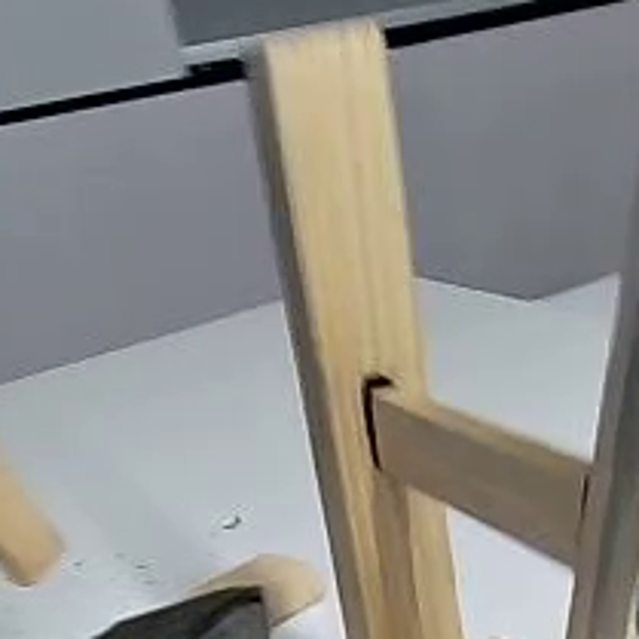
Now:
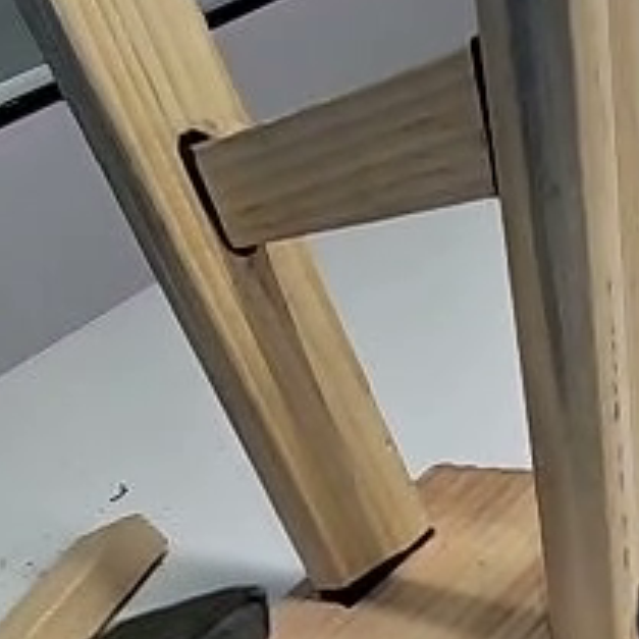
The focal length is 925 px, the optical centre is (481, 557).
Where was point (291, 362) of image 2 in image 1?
[401, 562]
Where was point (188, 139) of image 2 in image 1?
[372, 382]
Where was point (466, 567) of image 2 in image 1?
out of view
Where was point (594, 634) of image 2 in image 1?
out of view
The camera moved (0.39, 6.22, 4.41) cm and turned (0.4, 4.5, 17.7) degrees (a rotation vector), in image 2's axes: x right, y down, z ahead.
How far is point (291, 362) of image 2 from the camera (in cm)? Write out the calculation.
Match in image 1: (401, 562)
Lens distortion: small
With the camera's turn undone = (401, 562) rotated by (-0.4, -4.5, -17.7) degrees = (335, 604)
Disparity in y = 604 - 362 = 242 px
Pixels from centre = 604 - 557 = 47 px
Depth = (focal length × move down - pixels from centre × move ahead) / disparity = (925 × 6.22 - 47 × 4.41) / 242 = (5753.5 - 207.27) / 242 = 5546.23 / 242 = 22.9 cm
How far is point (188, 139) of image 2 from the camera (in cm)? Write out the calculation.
Match in image 1: (372, 382)
Lens distortion: small
With the camera's turn undone = (372, 382) rotated by (-0.4, -4.5, -17.7) degrees = (251, 439)
Disparity in y = 439 - 139 = 300 px
Pixels from centre = 439 - 557 = -118 px
Depth = (focal length × move down - pixels from centre × move ahead) / disparity = (925 × 6.22 - (-118) × 4.41) / 300 = (5753.5 - (-520.38)) / 300 = 6273.88 / 300 = 20.9 cm
